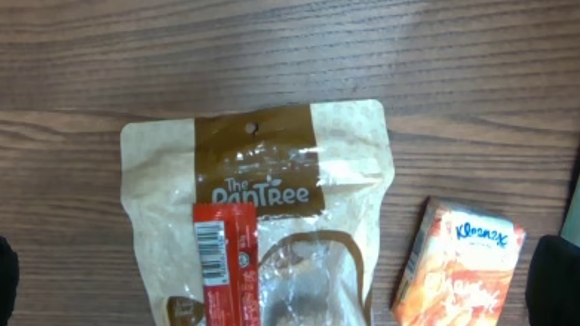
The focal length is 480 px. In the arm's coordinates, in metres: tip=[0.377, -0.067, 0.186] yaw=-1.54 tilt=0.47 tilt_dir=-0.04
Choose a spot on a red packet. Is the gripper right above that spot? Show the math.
Red packet: at (224, 223)
Spot straight below the gripper: (251, 157)
Error right in the image ≈ -0.013 m
Error up in the image ≈ -0.033 m
Image right, in the arm's axes = (cos(yaw), sin(yaw)) = (cos(-1.54), sin(-1.54)) = (0.031, -1.000)
Image up, in the arm's axes = (-sin(yaw), cos(yaw)) = (1.000, 0.031)
Move = error right · image right + error up · image up = -0.013 · (0.031, -1.000) + (-0.033) · (1.000, 0.031) = (-0.033, 0.012) m
New position = tip + move = (0.377, -0.067) + (-0.033, 0.012) = (0.344, -0.055) m
Length of the move = √((-0.033)² + 0.012²) = 0.035 m
Lined up (within 0.02 m)? 0.035 ≥ 0.02, so no
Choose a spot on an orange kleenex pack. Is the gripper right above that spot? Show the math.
Orange kleenex pack: at (468, 242)
Spot straight below the gripper: (251, 157)
Error right in the image ≈ 0.120 m
Error up in the image ≈ -0.045 m
Image right, in the arm's axes = (cos(yaw), sin(yaw)) = (cos(-1.54), sin(-1.54)) = (0.031, -1.000)
Image up, in the arm's axes = (-sin(yaw), cos(yaw)) = (1.000, 0.031)
Move = error right · image right + error up · image up = 0.120 · (0.031, -1.000) + (-0.045) · (1.000, 0.031) = (-0.041, -0.121) m
New position = tip + move = (0.377, -0.067) + (-0.041, -0.121) = (0.336, -0.188) m
Length of the move = √((-0.041)² + (-0.121)²) = 0.128 m
Lined up (within 0.02 m)? 0.128 ≥ 0.02, so no
